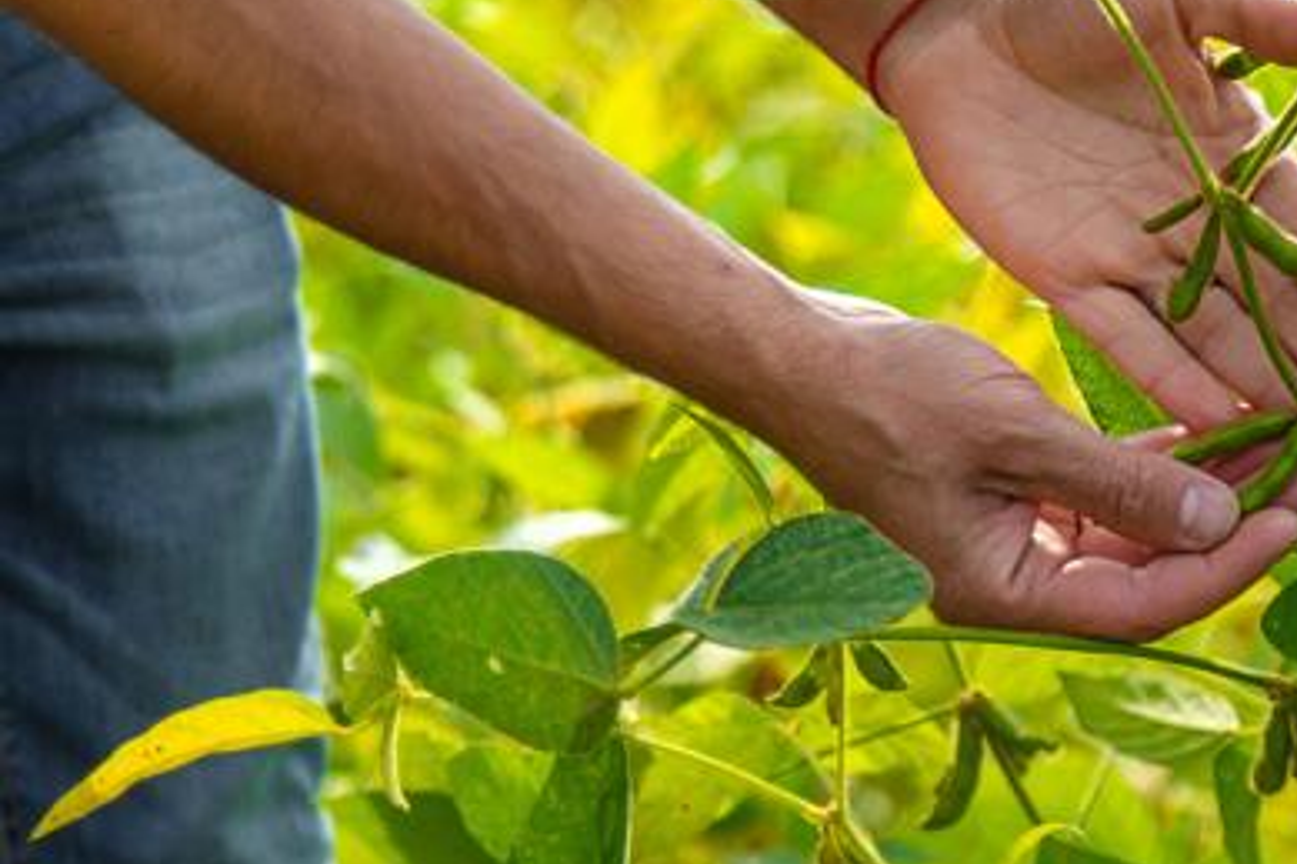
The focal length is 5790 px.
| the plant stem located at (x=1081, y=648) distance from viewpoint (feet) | 6 |
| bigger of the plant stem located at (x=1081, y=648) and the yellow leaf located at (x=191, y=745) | plant stem |
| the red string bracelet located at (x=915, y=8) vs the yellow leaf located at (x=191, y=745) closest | yellow leaf |
